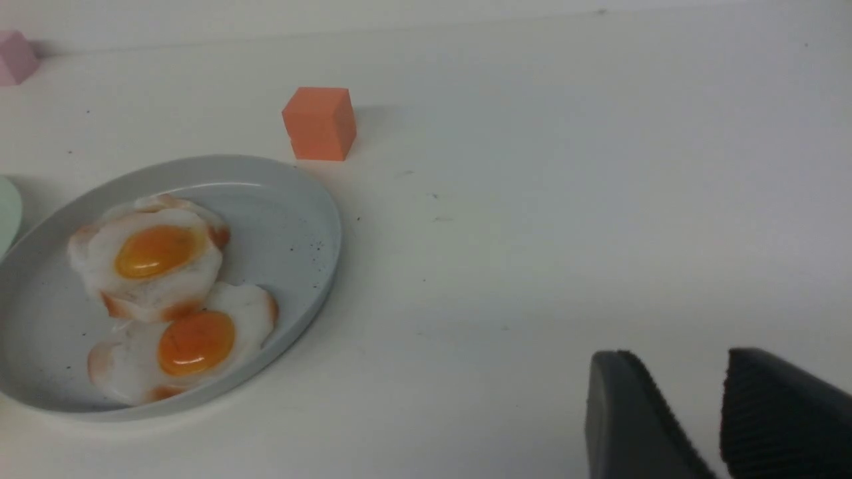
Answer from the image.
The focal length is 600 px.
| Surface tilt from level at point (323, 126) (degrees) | 90 |
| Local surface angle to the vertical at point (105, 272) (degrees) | 79 |
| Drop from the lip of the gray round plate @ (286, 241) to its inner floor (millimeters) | 17 |
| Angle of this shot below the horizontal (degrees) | 43 |
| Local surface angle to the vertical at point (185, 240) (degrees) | 69 |
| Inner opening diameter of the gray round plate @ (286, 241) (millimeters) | 180 |
